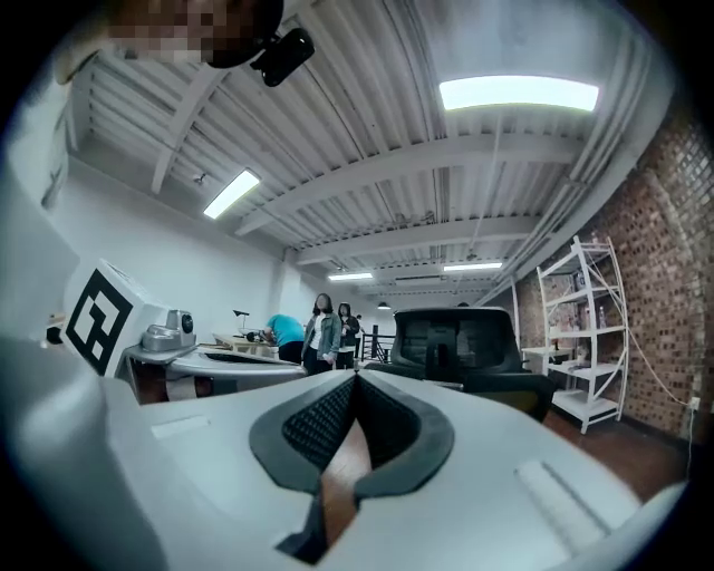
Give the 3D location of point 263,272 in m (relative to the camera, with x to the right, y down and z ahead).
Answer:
(-2.175, -0.274, 3.568)

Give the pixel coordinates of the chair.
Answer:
[457,338]

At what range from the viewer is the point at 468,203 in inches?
87.96

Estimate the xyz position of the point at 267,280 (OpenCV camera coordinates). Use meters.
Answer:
(-2.133, -0.096, 3.650)

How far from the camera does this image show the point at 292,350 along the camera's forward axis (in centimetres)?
234.6

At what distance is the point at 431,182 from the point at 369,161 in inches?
35.55

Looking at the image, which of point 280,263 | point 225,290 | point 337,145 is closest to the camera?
point 337,145

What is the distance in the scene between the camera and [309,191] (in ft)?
6.642

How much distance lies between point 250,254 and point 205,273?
1.031 meters

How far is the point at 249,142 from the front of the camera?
143.0cm

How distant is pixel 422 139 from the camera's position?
1421 mm

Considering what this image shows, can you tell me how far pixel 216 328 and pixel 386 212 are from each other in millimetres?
3743

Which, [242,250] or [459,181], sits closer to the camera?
[459,181]

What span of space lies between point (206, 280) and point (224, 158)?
2066 millimetres

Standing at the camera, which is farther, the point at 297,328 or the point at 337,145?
the point at 297,328

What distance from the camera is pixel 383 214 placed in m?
2.762

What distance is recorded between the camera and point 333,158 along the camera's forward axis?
5.791 feet

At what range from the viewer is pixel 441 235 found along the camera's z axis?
9.051ft
